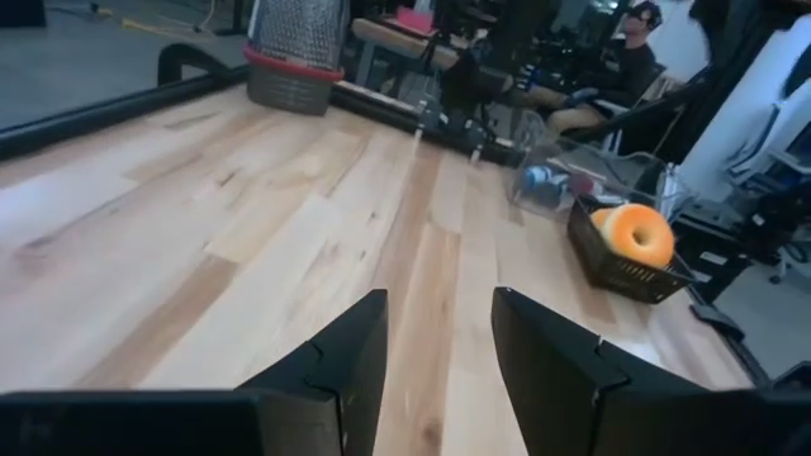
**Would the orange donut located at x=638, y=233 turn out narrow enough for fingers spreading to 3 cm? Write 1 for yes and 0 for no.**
0

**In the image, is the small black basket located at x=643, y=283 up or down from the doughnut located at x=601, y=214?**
Down

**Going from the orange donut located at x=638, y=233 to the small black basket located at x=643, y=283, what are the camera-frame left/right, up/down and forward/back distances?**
0.8 cm to the right, then 5.6 cm down, then 0.3 cm forward

